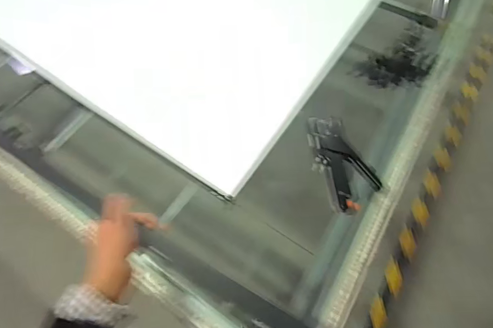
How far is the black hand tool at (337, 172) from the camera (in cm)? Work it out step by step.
Edge pixels: (306, 124), (360, 207)
Real span across the view ≈ 17.7 cm
Apparent span = √((360 − 306)² + (207 − 124)²) = 99 px
Focal length ≈ 330 px
Distance = focal length × real span / apparent span = 330 × 17.7 / 99 = 59.0 cm
